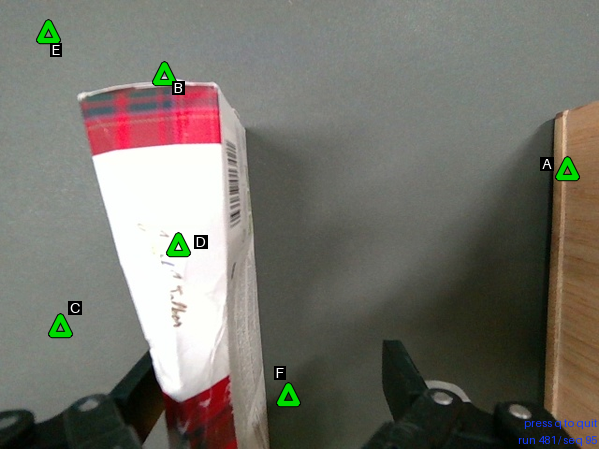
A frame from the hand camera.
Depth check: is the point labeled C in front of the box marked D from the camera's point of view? no
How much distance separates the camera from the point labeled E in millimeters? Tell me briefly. I'd estimate 189 millimetres.
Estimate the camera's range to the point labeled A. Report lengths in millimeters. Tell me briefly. Maybe 200 millimetres.
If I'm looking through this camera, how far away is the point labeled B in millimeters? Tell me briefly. About 195 millimetres.
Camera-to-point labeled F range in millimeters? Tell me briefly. Its depth is about 220 millimetres.
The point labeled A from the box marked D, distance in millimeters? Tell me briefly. I'd say 210 millimetres.
